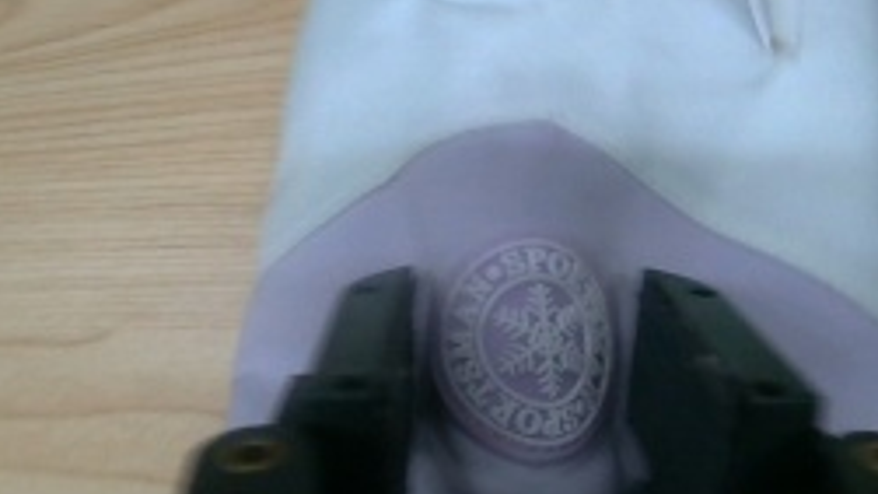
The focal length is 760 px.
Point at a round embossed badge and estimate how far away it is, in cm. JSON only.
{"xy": [526, 317], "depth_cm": 9.6}
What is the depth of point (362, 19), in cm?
12.1
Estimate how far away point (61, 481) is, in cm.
14.3
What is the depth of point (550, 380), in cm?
9.4
